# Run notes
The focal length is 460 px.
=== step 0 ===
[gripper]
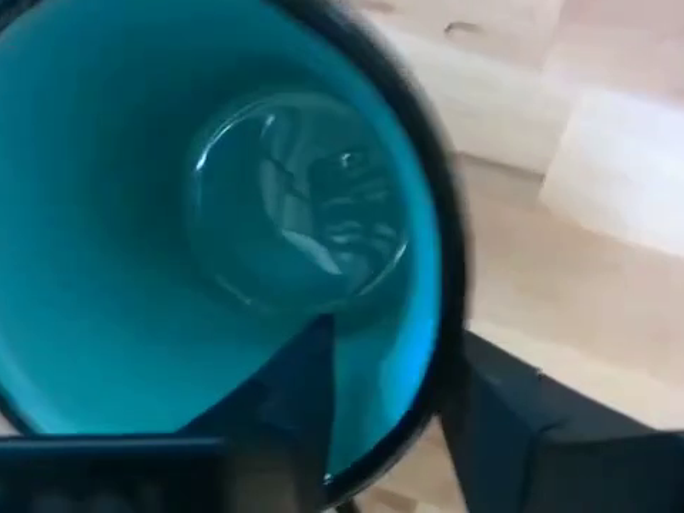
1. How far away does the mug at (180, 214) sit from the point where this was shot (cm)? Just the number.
16.3
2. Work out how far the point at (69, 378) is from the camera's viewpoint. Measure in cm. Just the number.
11.8
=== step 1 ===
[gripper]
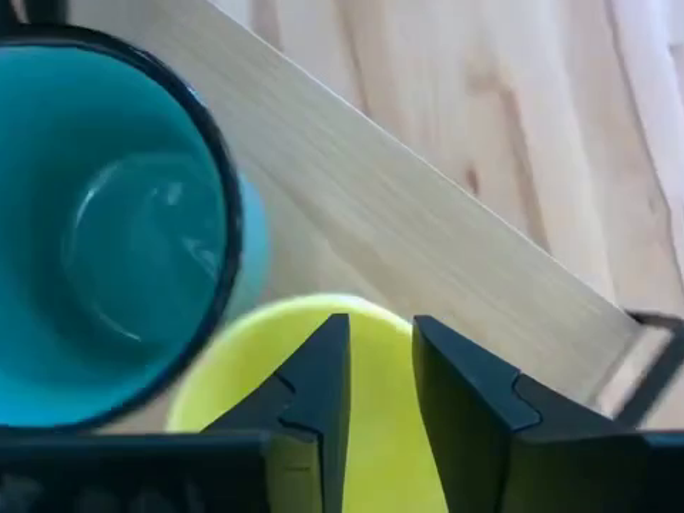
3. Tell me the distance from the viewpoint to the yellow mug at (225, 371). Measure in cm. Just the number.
13.1
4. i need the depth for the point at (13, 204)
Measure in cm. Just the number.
16.9
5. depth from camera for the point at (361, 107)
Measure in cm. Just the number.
37.4
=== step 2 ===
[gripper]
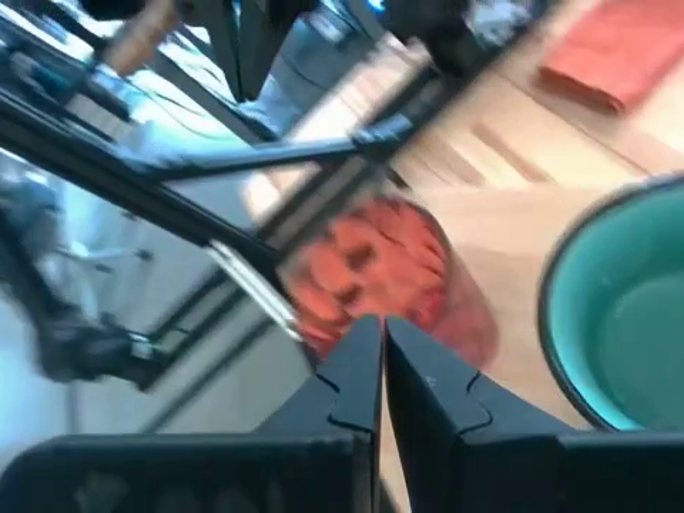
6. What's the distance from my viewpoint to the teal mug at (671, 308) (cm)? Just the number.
23.6
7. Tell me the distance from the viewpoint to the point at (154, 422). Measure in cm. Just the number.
187.1
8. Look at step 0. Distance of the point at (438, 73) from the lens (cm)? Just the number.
16.3
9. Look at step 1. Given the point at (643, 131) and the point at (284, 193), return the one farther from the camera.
point at (643, 131)
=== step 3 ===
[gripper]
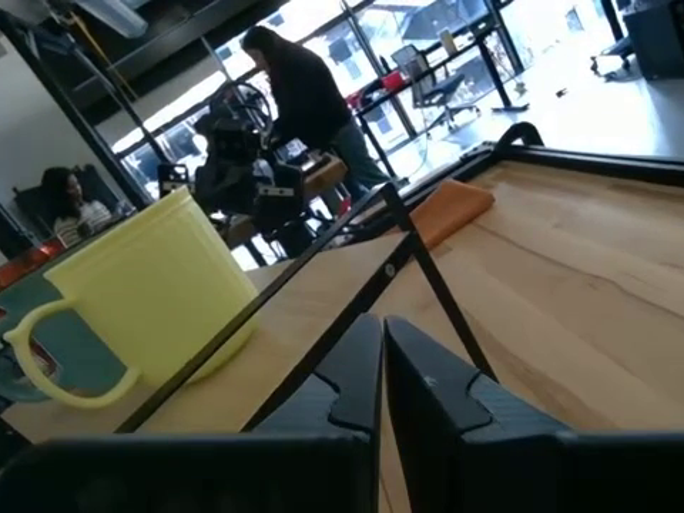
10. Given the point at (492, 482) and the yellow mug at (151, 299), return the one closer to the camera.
point at (492, 482)
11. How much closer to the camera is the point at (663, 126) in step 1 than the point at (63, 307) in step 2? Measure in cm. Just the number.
20.8
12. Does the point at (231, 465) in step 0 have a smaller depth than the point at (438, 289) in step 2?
Yes.
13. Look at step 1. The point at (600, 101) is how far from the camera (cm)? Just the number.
37.3
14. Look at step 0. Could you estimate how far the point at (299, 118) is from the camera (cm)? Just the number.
15.6
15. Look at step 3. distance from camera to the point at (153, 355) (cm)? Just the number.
25.6
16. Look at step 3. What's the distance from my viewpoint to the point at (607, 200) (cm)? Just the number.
48.7
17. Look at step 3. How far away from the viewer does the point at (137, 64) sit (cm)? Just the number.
452.2
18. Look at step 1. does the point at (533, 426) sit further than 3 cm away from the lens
Yes.
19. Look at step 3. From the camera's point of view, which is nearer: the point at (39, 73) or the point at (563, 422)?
point at (563, 422)
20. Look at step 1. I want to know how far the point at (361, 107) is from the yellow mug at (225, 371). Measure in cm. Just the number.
29.1
